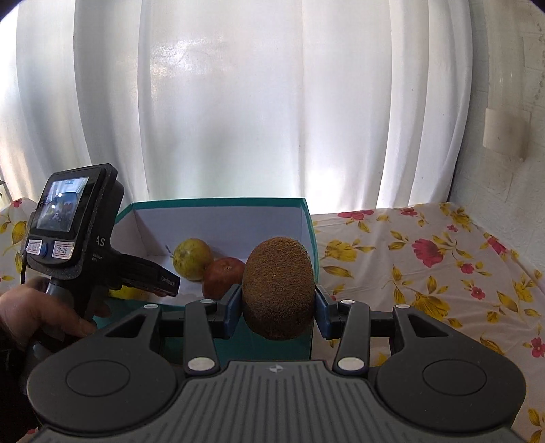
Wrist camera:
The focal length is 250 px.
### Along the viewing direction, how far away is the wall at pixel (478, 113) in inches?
15.8 inches.

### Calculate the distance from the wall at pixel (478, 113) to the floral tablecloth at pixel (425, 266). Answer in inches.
15.4 inches.

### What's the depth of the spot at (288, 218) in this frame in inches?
14.9 inches.

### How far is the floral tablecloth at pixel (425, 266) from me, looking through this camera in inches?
15.1 inches.

